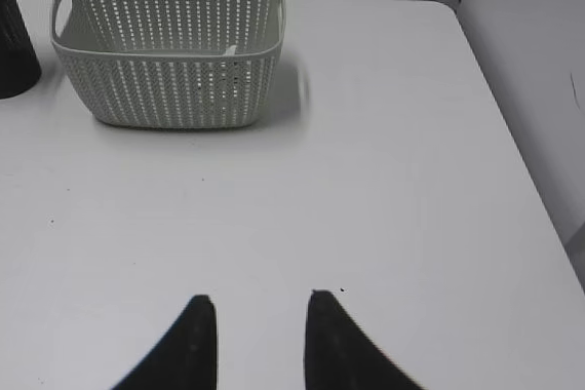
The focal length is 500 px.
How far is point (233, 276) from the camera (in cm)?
38.7
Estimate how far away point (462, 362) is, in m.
0.350
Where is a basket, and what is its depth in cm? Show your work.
Location: (169, 86)
Opposite edges: (63, 65), (276, 65)
Apparent size = 276 − 63 = 213 px
Real size ≈ 18.2 cm
Distance from the camera = focal length × real size / apparent size = 500 × 18.2 / 213 = 42.7 cm
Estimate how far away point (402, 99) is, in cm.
52.9
